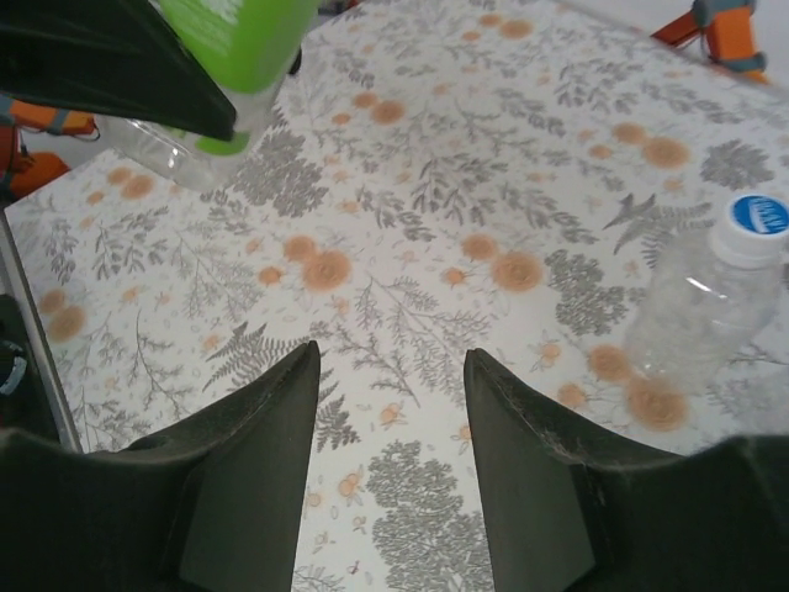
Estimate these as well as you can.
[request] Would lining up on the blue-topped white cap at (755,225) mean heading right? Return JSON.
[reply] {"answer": true}
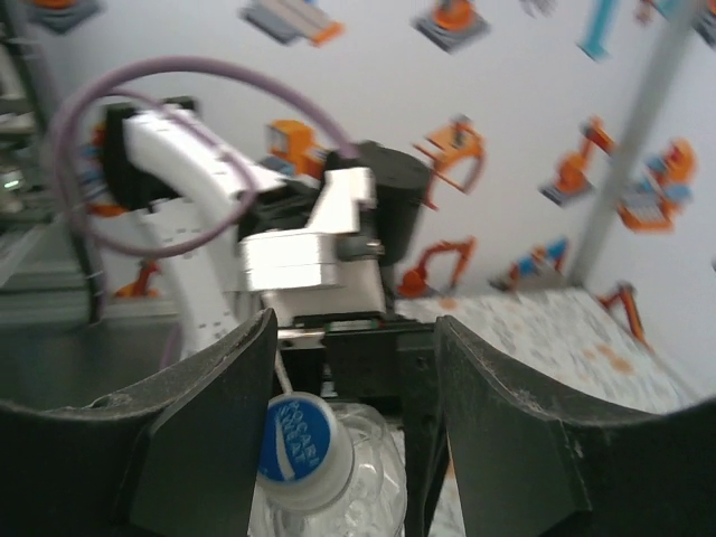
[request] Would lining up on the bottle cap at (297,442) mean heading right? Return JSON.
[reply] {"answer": false}
